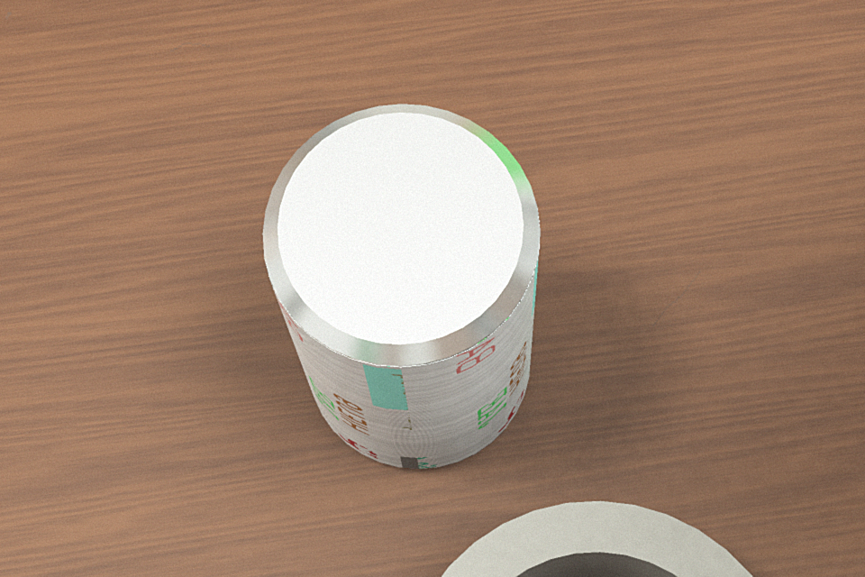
Q1. Camera distance of the point at (421, 206)? Reply in plain English.
A1. Somewhere near 42.5 cm.

Q2. What's the depth of the can at (407, 280) in this frame? Reply in plain English.
A2. Its depth is about 42.0 cm.

Q3. Find which of the point at (396, 413) and the point at (215, 87) lies farther from the camera. Reply in plain English.
A3. It's the point at (215, 87).

Q4. Please verify whether the lens is less than 36 cm from the point at (149, 51).
A4. no

Q5. nearer the camera? the point at (414, 284) or the point at (550, 311)
Reply in plain English.
A5. The point at (414, 284) is nearer the lens.

Q6. In this picture, how far from the camera is the point at (517, 264)? Reply in plain English.
A6. The point at (517, 264) sits about 42.0 cm away.

